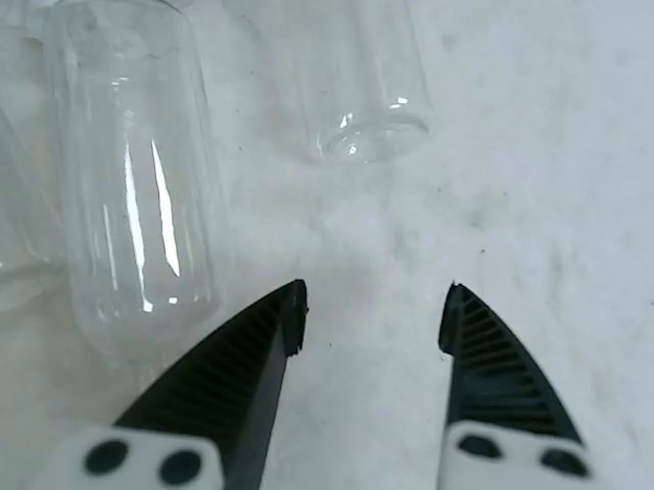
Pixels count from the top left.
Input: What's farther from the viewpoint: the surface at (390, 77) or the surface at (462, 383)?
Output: the surface at (390, 77)
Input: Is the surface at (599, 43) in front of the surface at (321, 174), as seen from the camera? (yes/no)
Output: no
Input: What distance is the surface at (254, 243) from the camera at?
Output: 6.4 inches
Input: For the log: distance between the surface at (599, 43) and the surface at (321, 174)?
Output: 5.7 inches
